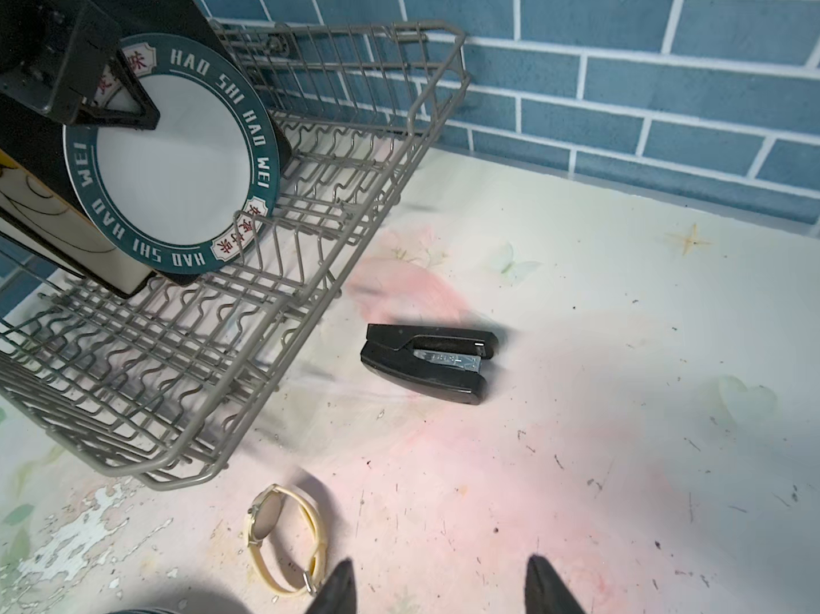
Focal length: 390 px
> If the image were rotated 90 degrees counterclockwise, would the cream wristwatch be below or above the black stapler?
below
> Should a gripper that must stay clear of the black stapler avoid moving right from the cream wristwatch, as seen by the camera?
yes
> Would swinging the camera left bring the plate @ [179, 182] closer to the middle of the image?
yes
